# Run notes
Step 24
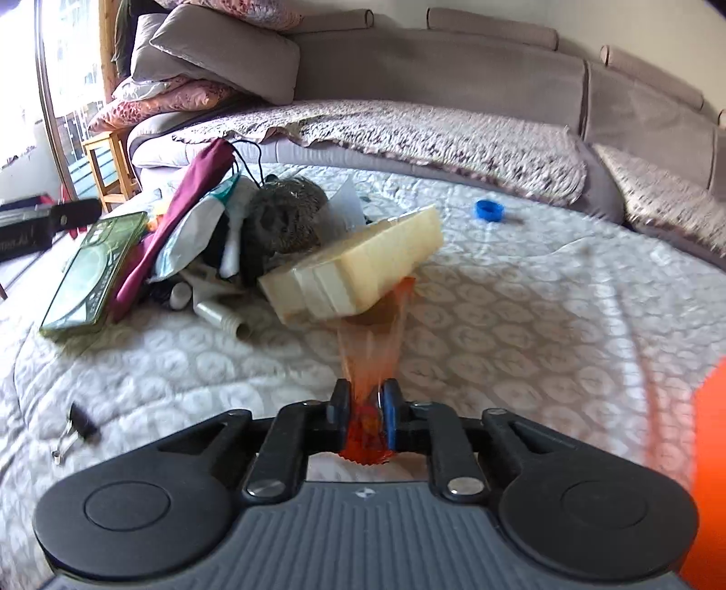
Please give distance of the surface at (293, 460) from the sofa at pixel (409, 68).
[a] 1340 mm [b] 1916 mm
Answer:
a
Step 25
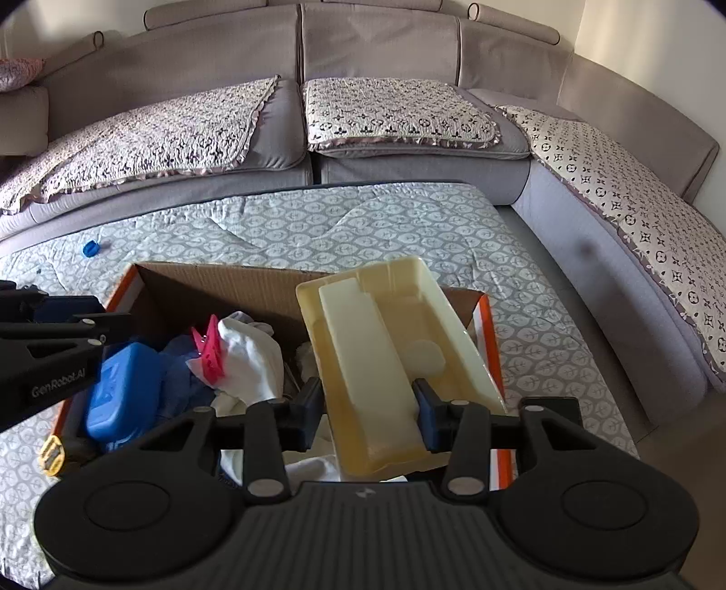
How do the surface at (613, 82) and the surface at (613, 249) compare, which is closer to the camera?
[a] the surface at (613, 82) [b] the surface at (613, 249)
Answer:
b
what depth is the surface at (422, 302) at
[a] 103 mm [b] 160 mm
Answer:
b
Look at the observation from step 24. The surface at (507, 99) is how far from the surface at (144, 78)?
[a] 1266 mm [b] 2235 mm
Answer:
a
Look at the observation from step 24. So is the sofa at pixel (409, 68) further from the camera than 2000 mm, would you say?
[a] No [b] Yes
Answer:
a
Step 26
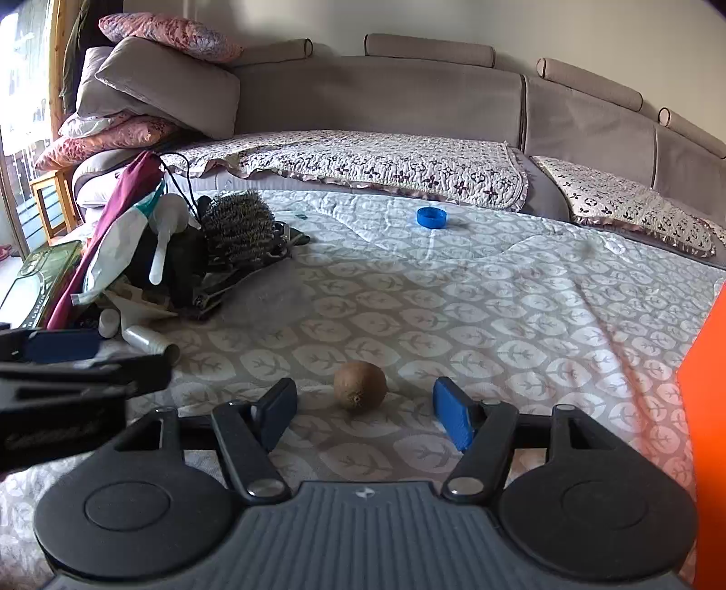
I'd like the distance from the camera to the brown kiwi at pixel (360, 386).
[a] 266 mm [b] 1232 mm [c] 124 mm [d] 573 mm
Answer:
c
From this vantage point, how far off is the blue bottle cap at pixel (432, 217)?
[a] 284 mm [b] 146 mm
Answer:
a
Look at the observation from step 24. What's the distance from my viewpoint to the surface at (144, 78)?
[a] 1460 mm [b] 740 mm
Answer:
b
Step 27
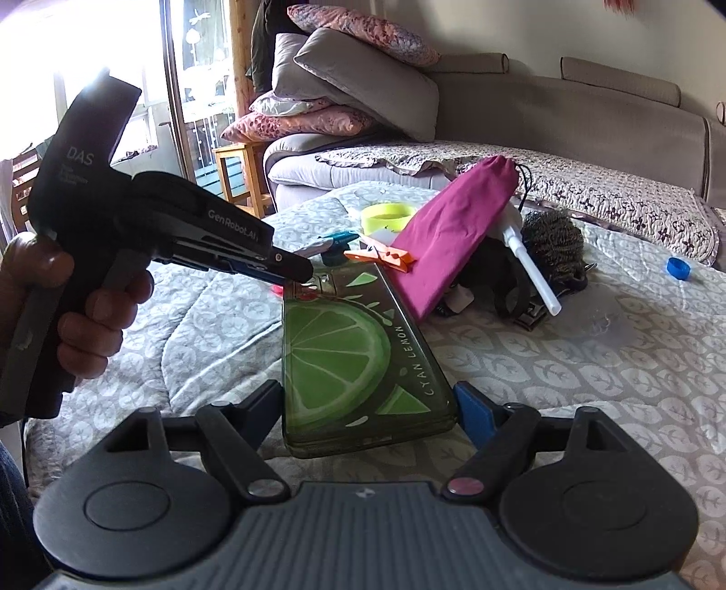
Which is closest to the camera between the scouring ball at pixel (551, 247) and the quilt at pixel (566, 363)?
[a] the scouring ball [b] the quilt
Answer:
b
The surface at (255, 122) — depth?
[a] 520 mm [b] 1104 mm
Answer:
b
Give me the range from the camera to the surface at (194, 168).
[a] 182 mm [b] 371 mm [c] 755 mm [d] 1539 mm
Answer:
d
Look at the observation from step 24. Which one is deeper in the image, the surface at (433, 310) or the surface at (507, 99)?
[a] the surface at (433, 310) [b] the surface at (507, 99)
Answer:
b
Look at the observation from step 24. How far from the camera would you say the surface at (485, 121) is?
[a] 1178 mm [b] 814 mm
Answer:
b
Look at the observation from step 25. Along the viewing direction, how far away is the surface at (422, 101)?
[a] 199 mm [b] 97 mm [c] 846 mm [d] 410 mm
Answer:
c
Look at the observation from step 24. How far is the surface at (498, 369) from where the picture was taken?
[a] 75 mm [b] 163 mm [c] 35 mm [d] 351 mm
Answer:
b
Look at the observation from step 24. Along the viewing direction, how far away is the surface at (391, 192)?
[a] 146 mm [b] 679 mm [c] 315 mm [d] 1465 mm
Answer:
c
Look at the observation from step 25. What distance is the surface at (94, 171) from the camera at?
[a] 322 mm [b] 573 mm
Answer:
b
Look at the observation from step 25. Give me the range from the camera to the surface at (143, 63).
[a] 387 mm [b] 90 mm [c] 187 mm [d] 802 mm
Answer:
d
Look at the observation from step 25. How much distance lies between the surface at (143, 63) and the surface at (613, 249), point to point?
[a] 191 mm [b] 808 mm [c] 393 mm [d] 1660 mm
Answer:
d
